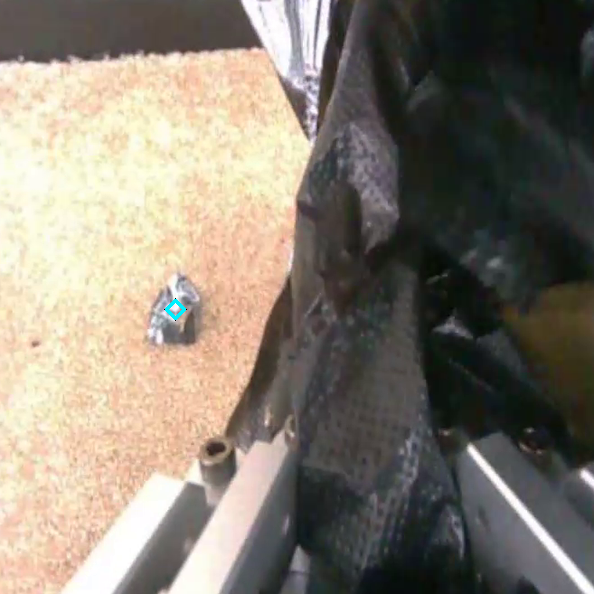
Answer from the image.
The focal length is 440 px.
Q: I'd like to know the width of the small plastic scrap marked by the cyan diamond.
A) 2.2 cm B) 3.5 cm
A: B) 3.5 cm
